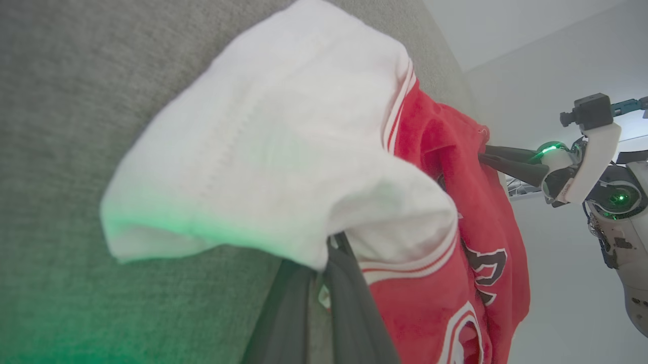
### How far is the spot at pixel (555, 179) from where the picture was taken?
259 mm

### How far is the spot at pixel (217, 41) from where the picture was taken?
84 mm

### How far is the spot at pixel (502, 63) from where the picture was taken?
620 mm

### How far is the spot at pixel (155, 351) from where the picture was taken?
65 mm

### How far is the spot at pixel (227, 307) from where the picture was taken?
81 mm

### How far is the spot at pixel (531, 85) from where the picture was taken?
675 mm

